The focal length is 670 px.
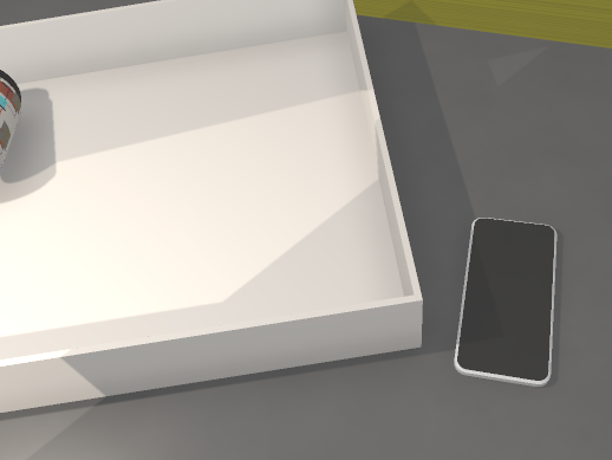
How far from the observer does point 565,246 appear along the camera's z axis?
56.2cm

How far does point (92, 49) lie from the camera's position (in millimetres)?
746

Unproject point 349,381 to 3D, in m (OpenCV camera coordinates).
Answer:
(0.034, 0.118, 0.517)

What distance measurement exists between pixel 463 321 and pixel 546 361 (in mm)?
69

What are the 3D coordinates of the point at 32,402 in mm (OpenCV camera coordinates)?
(-214, 136, 532)

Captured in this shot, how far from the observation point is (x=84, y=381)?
51.2cm

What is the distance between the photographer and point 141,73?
2.488ft

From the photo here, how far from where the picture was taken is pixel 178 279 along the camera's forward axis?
59.0 cm

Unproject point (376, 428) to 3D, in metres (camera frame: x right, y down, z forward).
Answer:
(0.052, 0.147, 0.493)

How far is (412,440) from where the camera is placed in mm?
484

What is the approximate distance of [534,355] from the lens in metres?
0.501

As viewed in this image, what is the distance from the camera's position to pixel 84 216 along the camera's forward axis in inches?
25.43

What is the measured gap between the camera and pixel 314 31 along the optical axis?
2.474 ft
